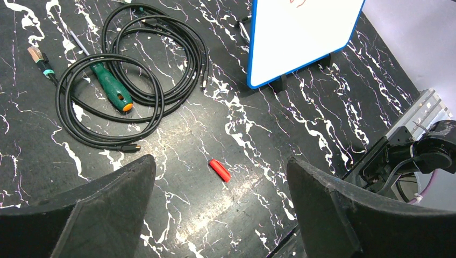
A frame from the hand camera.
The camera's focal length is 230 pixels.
Operator: Is the whiteboard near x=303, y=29 further left than the gripper is? Yes or no?
Robot: No
Operator: you're the gripper. is the green screwdriver less than 100 mm from your fingertips? Yes or no?
Robot: No
Operator: Does the small red cap lie left or right of the jaws?
Robot: left
Operator: In gripper-forward terms, how far away is the whiteboard from the tips in millimeters?
Robot: 309
Operator: Work out how far the small red cap is from the camera's viewpoint. Measure in millimeters.
Robot: 371
